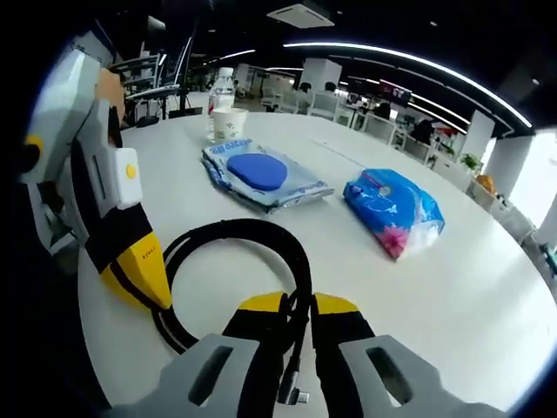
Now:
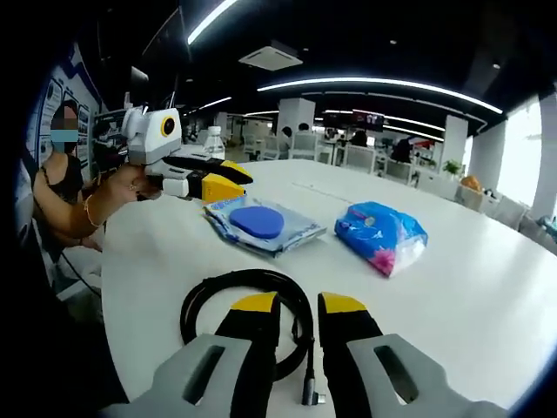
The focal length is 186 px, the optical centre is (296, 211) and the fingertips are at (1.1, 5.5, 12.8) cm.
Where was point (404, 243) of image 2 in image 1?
[420, 226]
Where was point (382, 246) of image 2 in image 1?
[394, 223]
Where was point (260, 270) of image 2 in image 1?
[255, 220]
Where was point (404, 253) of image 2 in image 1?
[417, 237]
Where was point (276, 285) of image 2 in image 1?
[272, 239]
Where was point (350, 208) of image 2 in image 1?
[364, 172]
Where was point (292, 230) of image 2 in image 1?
[295, 184]
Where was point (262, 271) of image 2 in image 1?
[257, 221]
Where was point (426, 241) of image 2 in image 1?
[441, 229]
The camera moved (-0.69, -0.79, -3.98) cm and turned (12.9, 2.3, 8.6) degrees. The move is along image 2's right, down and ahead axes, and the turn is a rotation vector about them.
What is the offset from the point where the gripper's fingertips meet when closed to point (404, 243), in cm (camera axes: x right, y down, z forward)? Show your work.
Same point in image 1: (420, 226)
Lens distortion: too large to triangulate
Depth ≈ 22.3 cm
Right of the camera ≈ 15.1 cm
Down from the camera ≈ 4.4 cm
Offset = (right, down, depth) - fingertips = (15.1, 4.4, 22.3) - (1.1, 5.5, 12.8) = (14.0, -1.1, 9.5) cm
Would the fingertips close on that exact spot? no
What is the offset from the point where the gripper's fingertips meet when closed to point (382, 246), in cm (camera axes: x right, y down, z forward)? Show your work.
Same point in image 1: (394, 223)
Lens distortion: small
Corrected for the turn = (394, 223) rotated by (-12.9, -2.3, -8.6) degrees = (391, 251)
Disparity in x = 391 - 382 = 9 px, too small to triangulate
Depth ≈ 23.8 cm
Right of the camera ≈ 12.2 cm
Down from the camera ≈ 4.9 cm
Offset = (right, down, depth) - fingertips = (12.2, 4.9, 23.8) - (1.1, 5.5, 12.8) = (11.1, -0.6, 11.0) cm
Would the fingertips close on that exact spot? no
